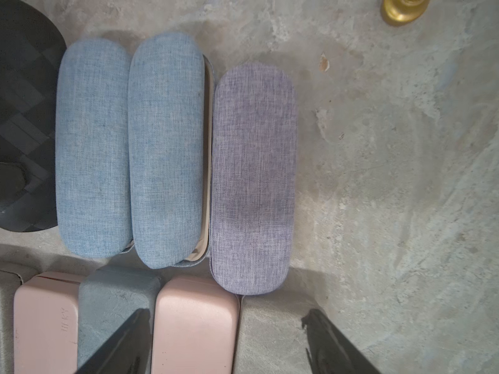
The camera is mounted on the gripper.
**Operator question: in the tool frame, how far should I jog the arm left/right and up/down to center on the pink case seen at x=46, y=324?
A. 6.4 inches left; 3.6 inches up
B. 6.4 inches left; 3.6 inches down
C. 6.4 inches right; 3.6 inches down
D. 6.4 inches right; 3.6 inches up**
B

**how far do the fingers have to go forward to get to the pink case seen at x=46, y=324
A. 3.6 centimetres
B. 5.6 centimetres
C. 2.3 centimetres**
B

